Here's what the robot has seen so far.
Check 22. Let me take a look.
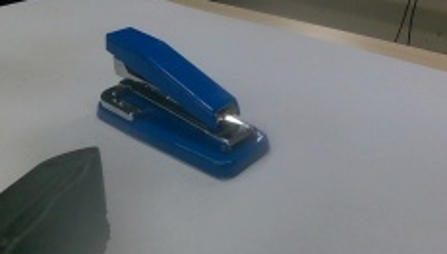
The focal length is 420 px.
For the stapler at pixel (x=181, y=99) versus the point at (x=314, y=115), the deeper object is the point at (x=314, y=115).
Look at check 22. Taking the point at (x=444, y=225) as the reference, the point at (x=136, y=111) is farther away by 3.3 inches.
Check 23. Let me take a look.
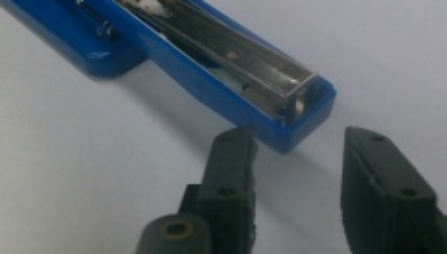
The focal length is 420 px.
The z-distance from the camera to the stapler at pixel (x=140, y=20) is 5.7 inches.
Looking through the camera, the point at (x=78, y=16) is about 7.0 inches away.
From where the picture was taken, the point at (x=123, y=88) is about 6.7 inches away.
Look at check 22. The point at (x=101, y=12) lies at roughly 21.7 inches from the camera.
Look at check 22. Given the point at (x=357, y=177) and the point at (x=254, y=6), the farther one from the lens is the point at (x=254, y=6).
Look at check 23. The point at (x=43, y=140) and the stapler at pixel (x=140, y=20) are 2.2 inches apart.
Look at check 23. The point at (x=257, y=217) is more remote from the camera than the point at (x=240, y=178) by 2.2 inches.
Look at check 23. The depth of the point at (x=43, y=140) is 6.2 inches.
